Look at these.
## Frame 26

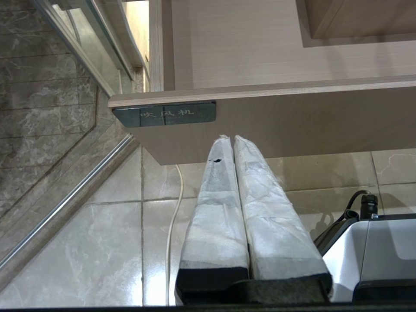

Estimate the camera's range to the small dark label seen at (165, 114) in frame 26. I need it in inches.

Around 10.6 inches

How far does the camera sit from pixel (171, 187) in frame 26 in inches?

Around 26.5 inches

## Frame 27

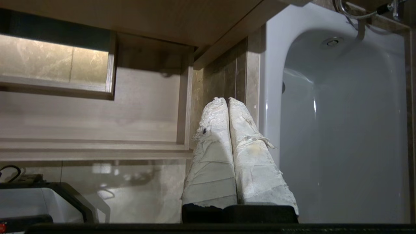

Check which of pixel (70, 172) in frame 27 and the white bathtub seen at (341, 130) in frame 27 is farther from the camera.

The white bathtub seen at (341, 130) in frame 27

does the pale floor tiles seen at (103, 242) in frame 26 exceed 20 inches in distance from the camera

Yes

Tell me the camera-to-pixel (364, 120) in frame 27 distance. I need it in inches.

Around 40.7 inches

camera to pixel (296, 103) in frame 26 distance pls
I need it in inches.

Around 10.7 inches

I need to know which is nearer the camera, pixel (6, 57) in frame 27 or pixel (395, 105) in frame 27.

Pixel (6, 57) in frame 27

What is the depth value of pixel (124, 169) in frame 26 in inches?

Around 26.8 inches

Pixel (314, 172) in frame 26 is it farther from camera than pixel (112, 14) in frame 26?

Yes

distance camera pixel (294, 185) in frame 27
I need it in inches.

Around 46.4 inches

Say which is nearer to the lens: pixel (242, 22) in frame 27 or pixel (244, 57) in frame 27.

Pixel (242, 22) in frame 27

